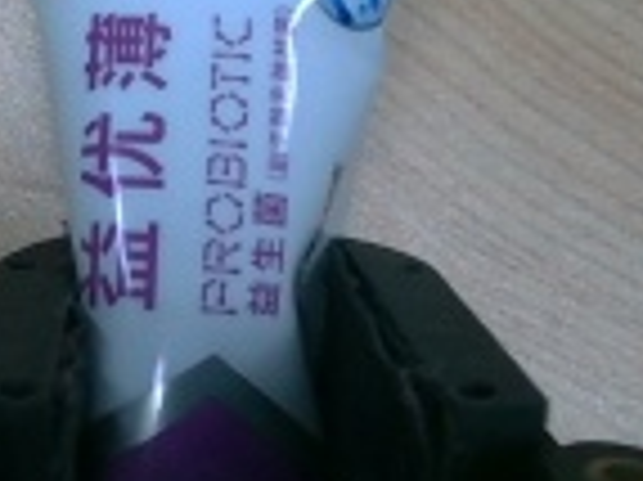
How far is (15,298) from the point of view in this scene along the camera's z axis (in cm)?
8.0

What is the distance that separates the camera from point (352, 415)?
84 mm

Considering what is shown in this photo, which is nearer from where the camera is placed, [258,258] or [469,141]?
[258,258]

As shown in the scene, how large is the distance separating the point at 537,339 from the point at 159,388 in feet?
0.178

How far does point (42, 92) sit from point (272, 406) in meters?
0.049

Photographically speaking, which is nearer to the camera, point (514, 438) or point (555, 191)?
point (514, 438)

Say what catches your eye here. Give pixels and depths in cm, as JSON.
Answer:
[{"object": "tube", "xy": [209, 141], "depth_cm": 8.4}]

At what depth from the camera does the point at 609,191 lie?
0.406ft

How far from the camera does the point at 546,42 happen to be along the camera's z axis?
123mm

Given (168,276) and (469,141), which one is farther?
(469,141)

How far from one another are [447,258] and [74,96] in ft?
0.172

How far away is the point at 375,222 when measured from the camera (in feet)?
0.386

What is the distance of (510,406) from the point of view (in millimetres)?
73

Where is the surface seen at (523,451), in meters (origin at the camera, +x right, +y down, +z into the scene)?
(0.014, 0.015, 0.074)

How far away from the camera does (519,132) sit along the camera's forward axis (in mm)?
122

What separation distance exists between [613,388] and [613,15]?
4.4cm

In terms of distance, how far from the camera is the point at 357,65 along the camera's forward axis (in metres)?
0.089

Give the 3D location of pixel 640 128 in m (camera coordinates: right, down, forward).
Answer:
(0.036, -0.013, 0.125)
